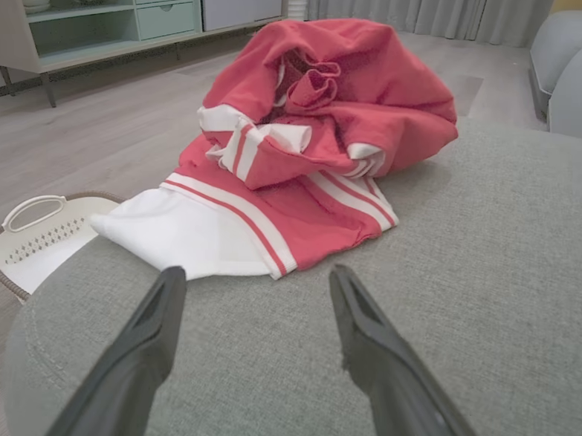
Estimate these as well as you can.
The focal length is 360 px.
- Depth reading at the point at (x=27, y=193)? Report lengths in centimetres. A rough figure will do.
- 96 cm
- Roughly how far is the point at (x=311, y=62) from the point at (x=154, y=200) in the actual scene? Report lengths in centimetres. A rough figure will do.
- 15 cm
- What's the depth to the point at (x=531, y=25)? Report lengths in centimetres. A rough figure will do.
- 310 cm
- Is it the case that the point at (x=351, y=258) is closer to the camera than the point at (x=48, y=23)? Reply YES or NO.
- YES
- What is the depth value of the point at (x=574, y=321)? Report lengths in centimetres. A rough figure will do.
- 18 cm
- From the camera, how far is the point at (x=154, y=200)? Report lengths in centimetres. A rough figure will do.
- 27 cm
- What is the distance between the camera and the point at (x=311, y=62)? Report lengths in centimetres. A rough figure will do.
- 25 cm
